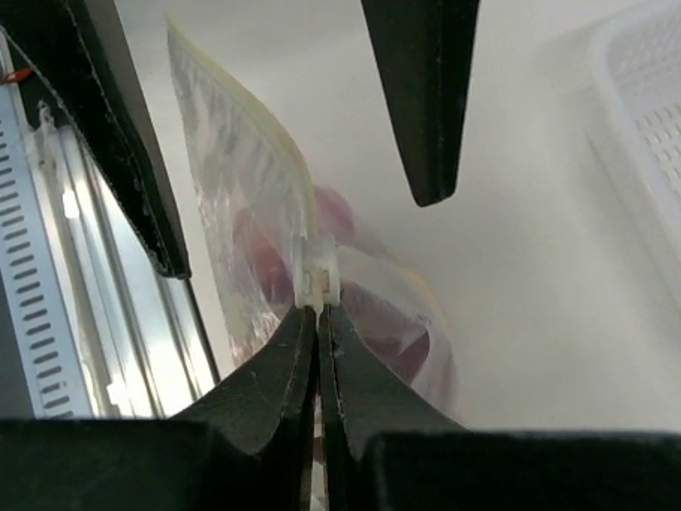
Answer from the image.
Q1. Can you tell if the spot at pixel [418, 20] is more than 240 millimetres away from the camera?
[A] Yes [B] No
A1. B

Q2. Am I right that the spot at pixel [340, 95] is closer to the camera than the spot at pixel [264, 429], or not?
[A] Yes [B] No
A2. B

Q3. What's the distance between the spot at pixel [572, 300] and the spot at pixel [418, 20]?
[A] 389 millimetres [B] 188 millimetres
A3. A

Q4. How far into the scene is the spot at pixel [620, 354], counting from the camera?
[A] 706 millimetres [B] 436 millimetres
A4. B

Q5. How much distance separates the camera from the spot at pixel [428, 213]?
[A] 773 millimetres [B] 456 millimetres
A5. B

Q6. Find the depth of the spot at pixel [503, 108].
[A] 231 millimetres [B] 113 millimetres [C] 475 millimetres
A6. C

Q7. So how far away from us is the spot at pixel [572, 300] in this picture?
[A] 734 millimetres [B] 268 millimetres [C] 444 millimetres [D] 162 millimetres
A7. C

